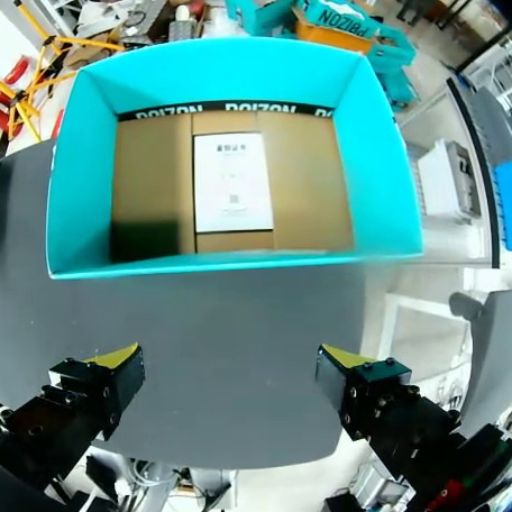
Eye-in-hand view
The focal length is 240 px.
I'm wondering whether the white sheet is less wide than 0.06 m.
(A) No
(B) Yes
-> A
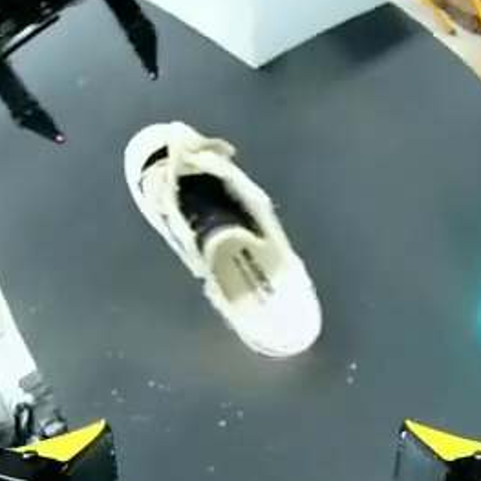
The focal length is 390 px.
I'm wondering whether the shoe is less wide than 0.06 m.
(A) Yes
(B) No
-> B
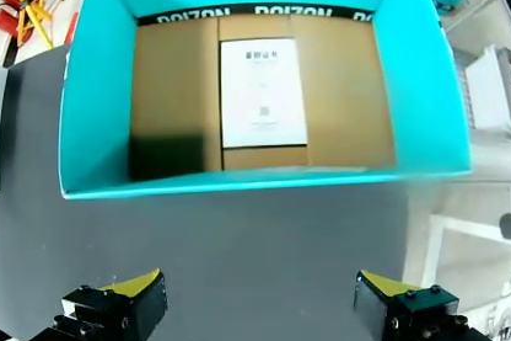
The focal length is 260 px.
I'm wondering whether the white paper sheet is less wide than 0.2 m.
(A) No
(B) Yes
-> B
